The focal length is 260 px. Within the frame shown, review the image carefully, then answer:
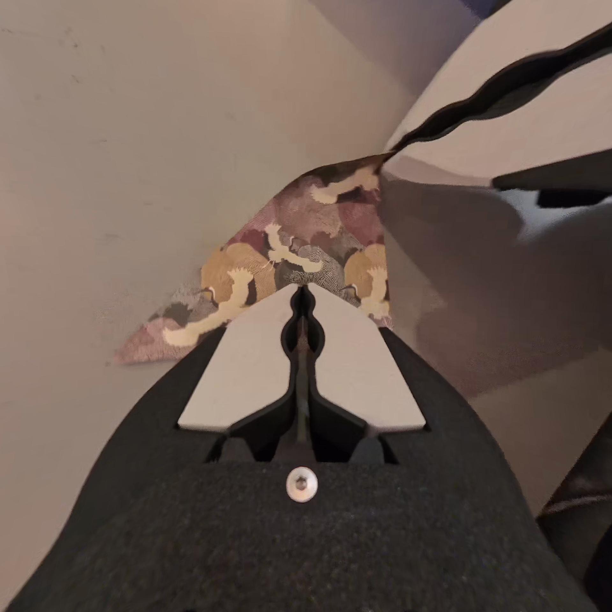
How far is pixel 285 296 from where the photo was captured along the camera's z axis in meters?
0.113

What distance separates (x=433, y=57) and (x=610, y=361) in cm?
23.1

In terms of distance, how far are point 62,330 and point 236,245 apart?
9.9 cm

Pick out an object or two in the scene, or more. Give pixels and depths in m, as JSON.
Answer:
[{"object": "pale table", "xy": [132, 132], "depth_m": 0.149}]

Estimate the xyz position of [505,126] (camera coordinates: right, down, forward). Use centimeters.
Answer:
(7.4, -6.7, 9.5)

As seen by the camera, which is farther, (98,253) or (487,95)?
(98,253)

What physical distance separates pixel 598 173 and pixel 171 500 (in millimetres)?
144

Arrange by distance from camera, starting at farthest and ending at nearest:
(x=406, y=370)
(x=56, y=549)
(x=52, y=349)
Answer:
(x=52, y=349) → (x=406, y=370) → (x=56, y=549)

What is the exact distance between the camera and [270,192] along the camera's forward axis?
154 mm

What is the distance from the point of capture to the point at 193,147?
152 mm

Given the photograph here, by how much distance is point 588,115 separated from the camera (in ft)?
0.265

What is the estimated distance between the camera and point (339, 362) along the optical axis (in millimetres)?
81

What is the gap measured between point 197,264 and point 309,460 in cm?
12.2

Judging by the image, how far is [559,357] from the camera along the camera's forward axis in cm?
15.8

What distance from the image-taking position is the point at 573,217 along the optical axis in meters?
0.171

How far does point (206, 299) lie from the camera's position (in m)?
0.142

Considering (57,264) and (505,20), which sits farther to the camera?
(57,264)

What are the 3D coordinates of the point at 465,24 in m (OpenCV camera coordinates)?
(0.114, -0.201, 0.183)
